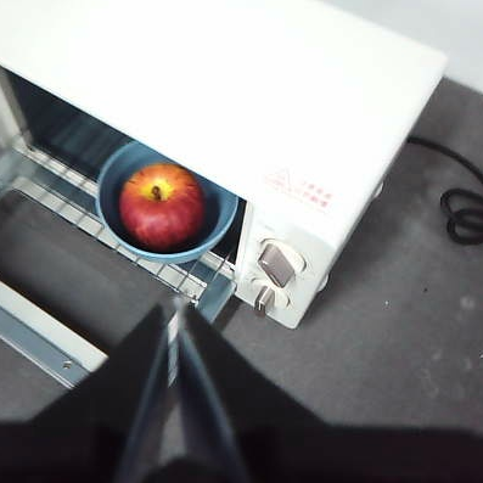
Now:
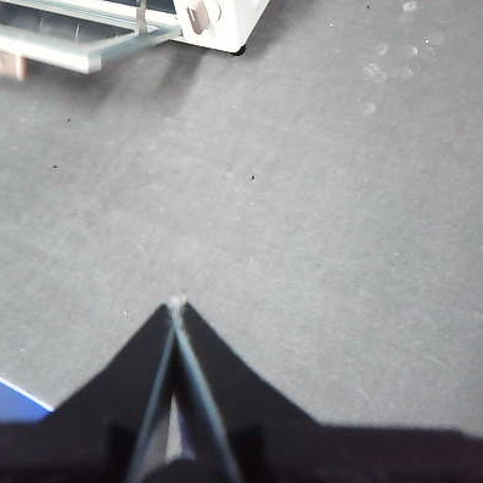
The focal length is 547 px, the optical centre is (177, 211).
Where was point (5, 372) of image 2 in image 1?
out of view
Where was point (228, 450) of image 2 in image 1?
on the gripper
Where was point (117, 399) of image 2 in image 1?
on the gripper
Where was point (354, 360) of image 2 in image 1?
out of view
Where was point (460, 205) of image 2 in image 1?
out of view
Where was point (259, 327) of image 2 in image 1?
out of view
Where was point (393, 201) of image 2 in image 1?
out of view
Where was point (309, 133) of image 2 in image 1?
hidden
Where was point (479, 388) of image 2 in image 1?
out of view
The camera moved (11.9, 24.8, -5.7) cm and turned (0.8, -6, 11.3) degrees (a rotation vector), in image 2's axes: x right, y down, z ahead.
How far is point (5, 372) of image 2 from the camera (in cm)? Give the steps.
In image 1: out of view, so can't triangulate
Depth by eye ~ 46.1 cm
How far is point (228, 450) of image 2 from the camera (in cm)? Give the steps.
In image 1: it moves with the camera, so can't triangulate
Depth by eye ~ 7.3 cm
